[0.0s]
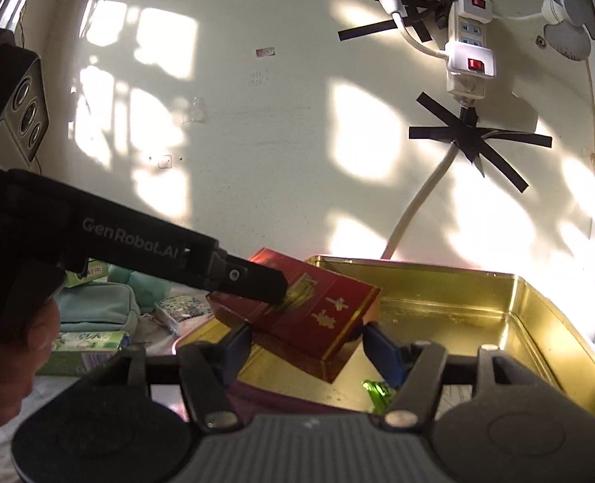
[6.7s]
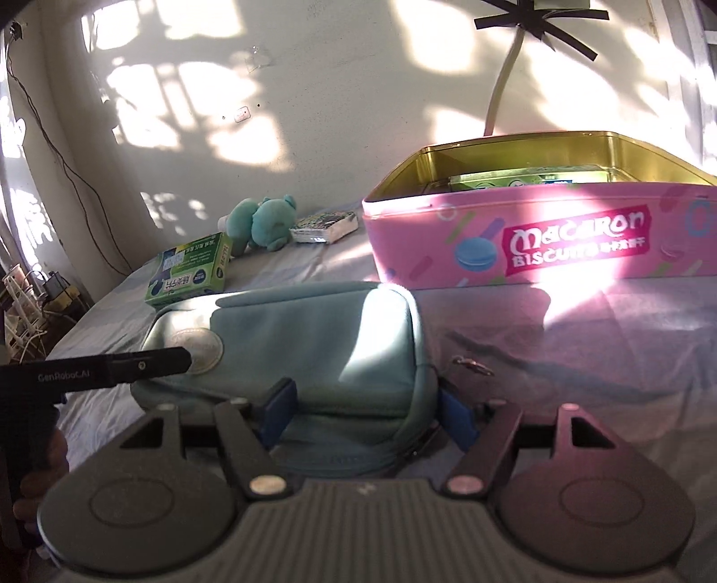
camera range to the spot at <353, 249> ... 36.4 cm
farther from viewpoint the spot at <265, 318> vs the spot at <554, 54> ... the spot at <554, 54>
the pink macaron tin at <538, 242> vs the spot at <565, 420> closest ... the spot at <565, 420>
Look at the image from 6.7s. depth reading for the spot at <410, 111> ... 45.9 cm
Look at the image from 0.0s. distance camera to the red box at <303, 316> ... 13.6 cm
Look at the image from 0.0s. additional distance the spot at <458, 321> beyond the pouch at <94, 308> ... 6.5 cm
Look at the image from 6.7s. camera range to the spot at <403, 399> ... 12.9 cm
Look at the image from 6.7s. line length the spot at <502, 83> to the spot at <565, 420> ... 51.8 cm
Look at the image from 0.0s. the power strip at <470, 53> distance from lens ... 29.5 cm
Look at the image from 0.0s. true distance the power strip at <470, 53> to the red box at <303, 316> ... 39.0 cm
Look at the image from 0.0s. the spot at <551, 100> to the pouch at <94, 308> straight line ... 71.3 cm
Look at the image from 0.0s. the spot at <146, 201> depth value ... 55.6 cm
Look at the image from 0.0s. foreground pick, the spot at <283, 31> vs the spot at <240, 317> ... the spot at <240, 317>
